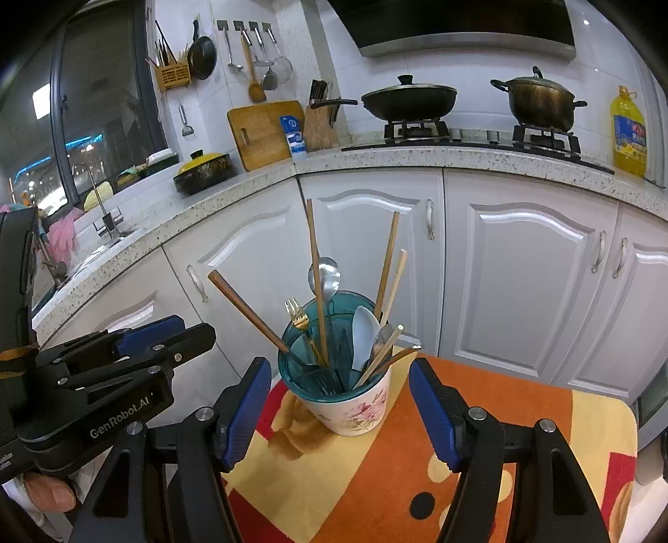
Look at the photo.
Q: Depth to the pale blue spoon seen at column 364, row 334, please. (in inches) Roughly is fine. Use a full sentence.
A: The pale blue spoon seen at column 364, row 334 sits 11 inches from the camera.
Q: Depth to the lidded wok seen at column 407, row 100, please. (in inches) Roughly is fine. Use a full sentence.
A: The lidded wok seen at column 407, row 100 sits 22 inches from the camera.
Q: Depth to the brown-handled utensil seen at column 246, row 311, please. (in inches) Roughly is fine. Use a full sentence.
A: The brown-handled utensil seen at column 246, row 311 sits 9 inches from the camera.
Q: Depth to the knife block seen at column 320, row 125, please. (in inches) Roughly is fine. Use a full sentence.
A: The knife block seen at column 320, row 125 sits 36 inches from the camera.
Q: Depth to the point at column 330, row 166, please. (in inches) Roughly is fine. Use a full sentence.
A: The point at column 330, row 166 sits 25 inches from the camera.
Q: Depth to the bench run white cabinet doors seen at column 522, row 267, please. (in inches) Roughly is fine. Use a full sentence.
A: The bench run white cabinet doors seen at column 522, row 267 sits 20 inches from the camera.
